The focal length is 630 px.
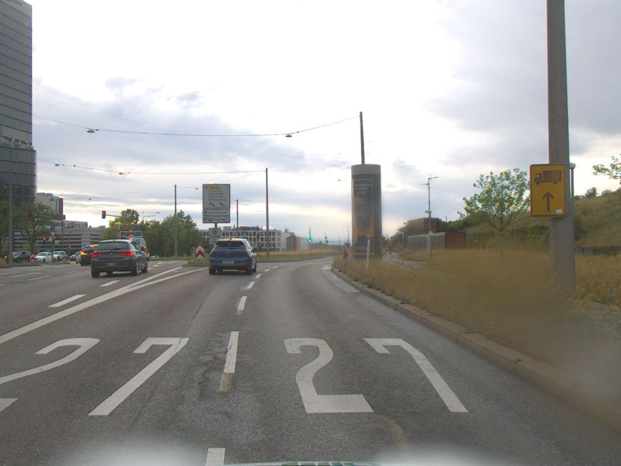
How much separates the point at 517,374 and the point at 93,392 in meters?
4.64

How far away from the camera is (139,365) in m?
7.53

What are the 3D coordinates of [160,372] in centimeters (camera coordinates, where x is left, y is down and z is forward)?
(170, 151, 708)

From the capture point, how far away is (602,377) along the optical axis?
6.30 meters

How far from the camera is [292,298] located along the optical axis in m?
15.9

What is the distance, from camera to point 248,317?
11.9 meters

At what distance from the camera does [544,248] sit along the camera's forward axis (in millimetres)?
55132

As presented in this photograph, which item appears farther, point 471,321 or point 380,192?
point 380,192

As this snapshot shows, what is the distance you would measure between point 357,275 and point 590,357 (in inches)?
611

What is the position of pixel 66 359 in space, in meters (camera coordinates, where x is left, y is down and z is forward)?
(3.08, 1.52, 7.85)

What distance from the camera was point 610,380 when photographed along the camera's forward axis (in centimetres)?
621

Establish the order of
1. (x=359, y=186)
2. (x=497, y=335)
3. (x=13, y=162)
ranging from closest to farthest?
(x=497, y=335)
(x=359, y=186)
(x=13, y=162)

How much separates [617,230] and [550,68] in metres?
38.7

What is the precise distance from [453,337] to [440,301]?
5.41 feet

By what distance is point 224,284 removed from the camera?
21020 mm

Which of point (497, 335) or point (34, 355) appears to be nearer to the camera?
point (34, 355)

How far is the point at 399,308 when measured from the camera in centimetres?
1316

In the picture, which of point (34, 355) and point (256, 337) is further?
point (256, 337)

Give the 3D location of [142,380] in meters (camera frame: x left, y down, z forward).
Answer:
(1.79, 1.50, 6.67)

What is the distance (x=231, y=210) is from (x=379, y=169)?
19.6 m

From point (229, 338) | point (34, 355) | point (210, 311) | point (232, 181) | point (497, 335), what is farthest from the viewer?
point (232, 181)

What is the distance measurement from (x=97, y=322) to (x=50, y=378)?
4444 millimetres

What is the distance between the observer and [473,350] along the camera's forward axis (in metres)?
8.72
